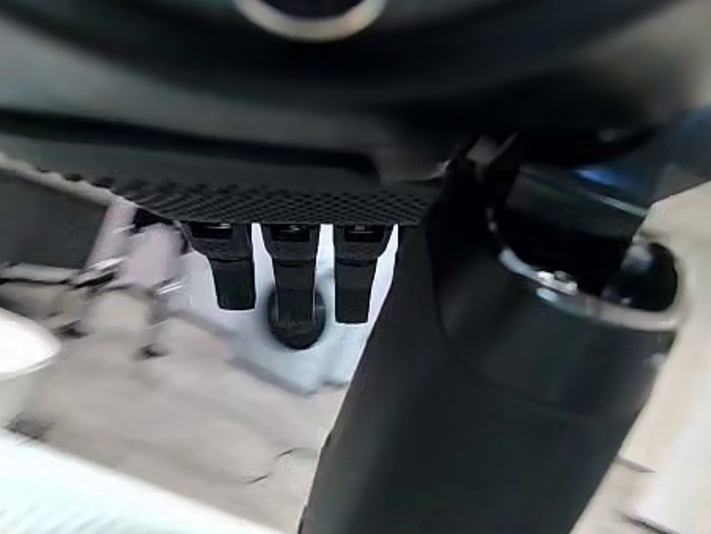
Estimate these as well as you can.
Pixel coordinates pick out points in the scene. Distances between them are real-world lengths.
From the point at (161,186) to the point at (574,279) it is 6.5 centimeters.
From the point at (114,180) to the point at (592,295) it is 7.1 centimeters.
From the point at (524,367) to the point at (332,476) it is 4.2 centimeters.
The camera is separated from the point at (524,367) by 6.4 centimeters.
